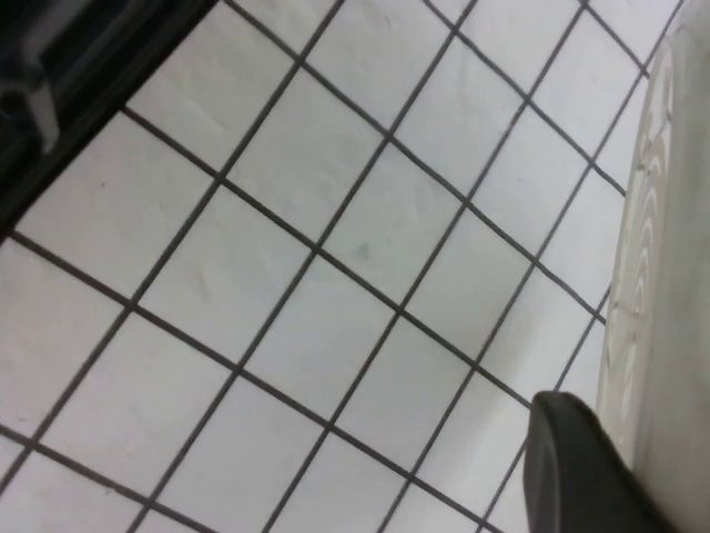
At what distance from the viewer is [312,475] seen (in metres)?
0.251

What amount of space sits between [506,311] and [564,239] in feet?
0.140

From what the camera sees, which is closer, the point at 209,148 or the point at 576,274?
the point at 209,148

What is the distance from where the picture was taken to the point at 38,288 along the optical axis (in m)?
0.209

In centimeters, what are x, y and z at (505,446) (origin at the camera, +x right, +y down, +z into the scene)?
(6.2, 7.4, 28.7)

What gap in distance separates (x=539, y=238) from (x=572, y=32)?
9.0cm

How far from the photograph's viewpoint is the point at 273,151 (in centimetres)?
23.6

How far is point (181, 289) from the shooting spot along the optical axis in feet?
0.733

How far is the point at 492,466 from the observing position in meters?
0.284

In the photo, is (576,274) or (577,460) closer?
(577,460)

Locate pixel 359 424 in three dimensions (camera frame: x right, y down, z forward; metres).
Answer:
(0.001, 0.058, 0.257)

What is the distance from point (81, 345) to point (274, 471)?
8.1cm

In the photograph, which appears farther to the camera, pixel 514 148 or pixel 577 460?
pixel 514 148

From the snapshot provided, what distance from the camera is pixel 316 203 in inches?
9.60

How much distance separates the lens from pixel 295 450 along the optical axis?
24.7 centimetres

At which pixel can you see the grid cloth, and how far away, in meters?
(334, 279), 0.247 meters

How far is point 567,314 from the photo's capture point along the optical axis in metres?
0.298
